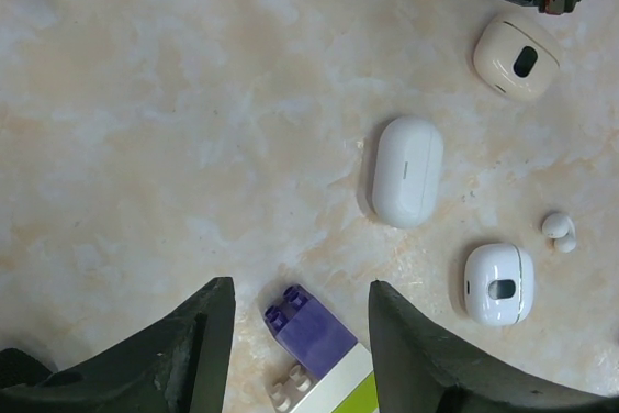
How wide is the white charging case located at x=497, y=270, for grasping purposes?
About 1.7 inches.
Find the depth of the white charging case located at x=497, y=270.
About 11.7 inches.
